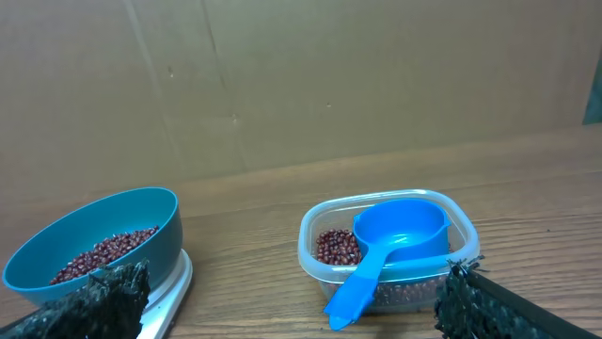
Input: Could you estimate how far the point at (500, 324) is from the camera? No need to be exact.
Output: 0.07 metres
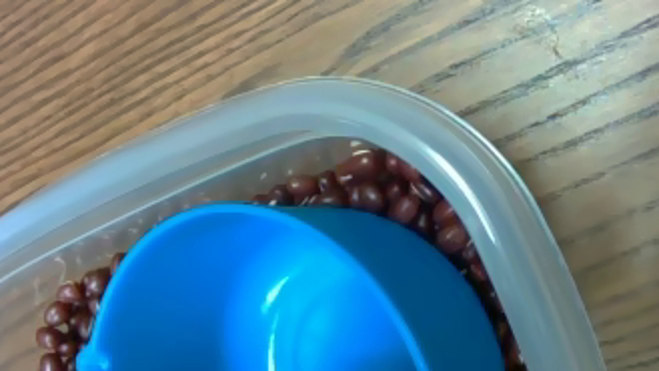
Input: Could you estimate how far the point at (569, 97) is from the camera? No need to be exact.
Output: 0.16 metres
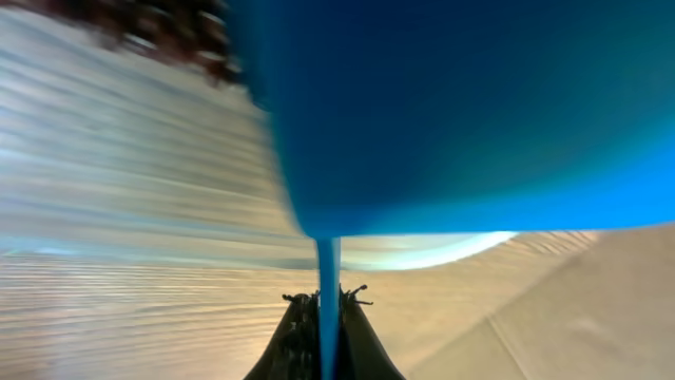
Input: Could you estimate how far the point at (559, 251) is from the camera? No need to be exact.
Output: 0.40 metres
